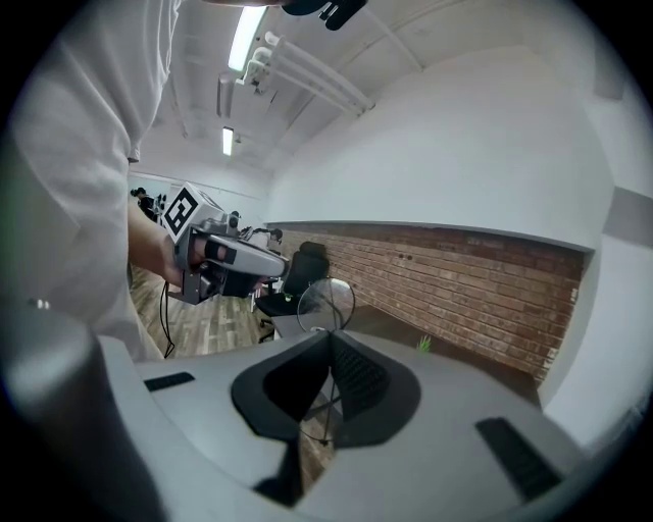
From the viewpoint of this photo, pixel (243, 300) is 7.6 feet away.
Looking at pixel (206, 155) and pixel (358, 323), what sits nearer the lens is pixel (358, 323).
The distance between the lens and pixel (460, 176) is 2.2 feet.
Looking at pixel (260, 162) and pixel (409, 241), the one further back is pixel (260, 162).
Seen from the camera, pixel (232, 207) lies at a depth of 12.5 feet.
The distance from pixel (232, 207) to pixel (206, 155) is 5.4 feet.
